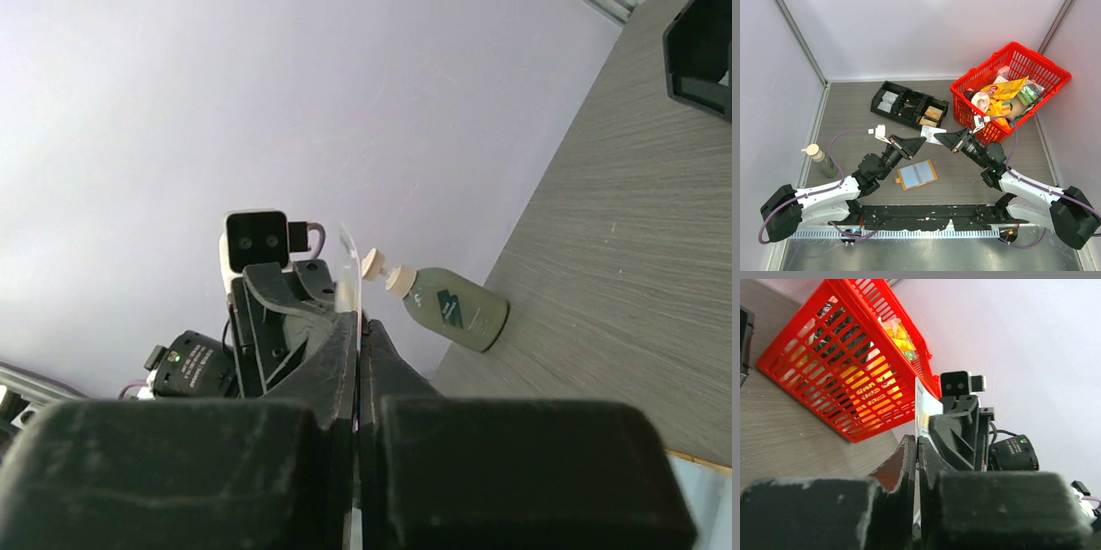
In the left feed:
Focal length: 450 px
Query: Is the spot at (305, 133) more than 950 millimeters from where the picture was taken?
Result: no
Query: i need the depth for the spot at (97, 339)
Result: around 770 millimeters
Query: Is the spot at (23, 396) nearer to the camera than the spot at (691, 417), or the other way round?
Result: the spot at (691, 417)
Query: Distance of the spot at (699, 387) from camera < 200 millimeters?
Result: no
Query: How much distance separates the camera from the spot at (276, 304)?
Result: around 233 millimeters
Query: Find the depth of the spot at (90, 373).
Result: around 781 millimeters
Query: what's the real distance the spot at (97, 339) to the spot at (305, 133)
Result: around 503 millimeters
